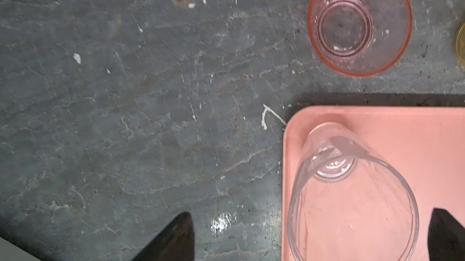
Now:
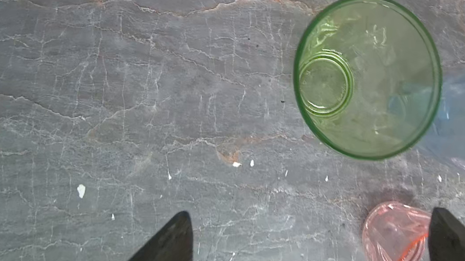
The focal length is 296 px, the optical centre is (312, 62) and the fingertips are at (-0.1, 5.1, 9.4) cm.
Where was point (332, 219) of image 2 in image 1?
[287, 29]
